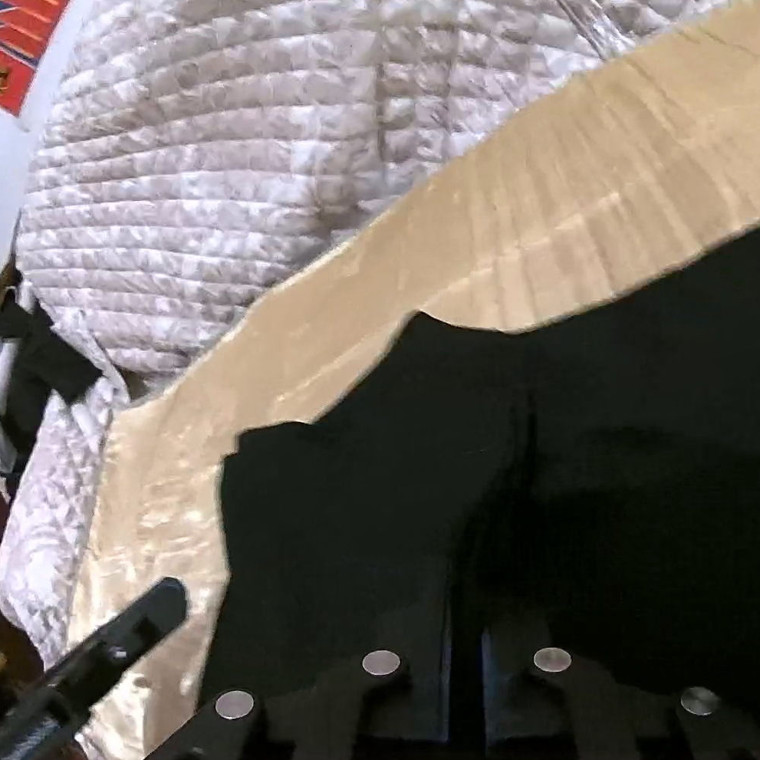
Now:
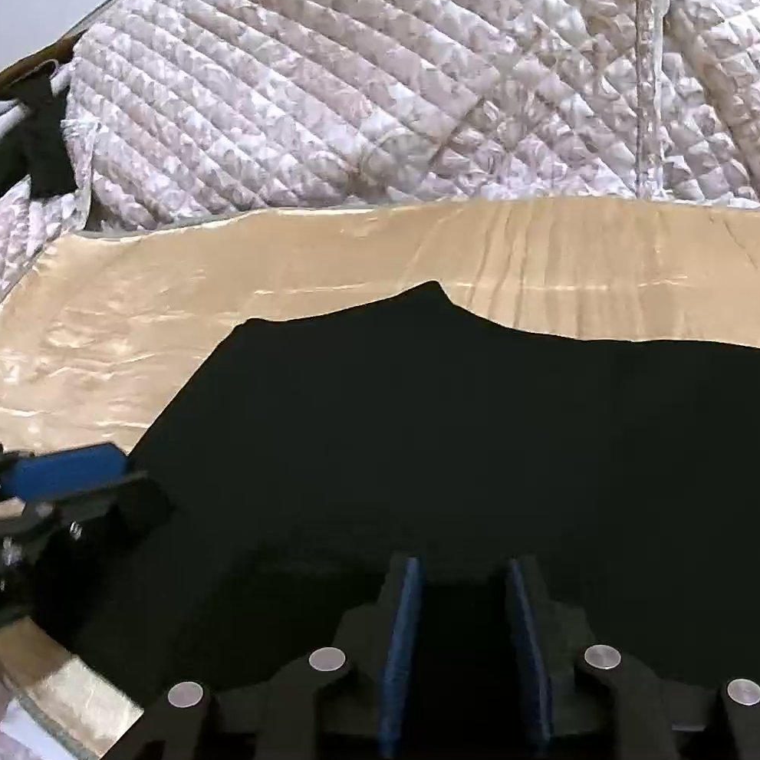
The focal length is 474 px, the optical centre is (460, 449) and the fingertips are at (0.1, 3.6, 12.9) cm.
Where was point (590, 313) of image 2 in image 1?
[614, 243]
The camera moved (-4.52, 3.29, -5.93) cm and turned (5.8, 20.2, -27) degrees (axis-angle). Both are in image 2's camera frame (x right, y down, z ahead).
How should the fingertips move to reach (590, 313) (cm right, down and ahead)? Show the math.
Same point in image 1: (614, 243)
Lens distortion: too large to triangulate
Depth ≈ 23.8 cm
Right of the camera ≈ 6.9 cm
Down from the camera ≈ -7.3 cm
From the fingertips = (right, down, depth) − fingertips = (6.9, -7.3, 23.8) − (0.1, 3.6, 12.9) = (6.8, -10.9, 10.9) cm
Between the fingers? no
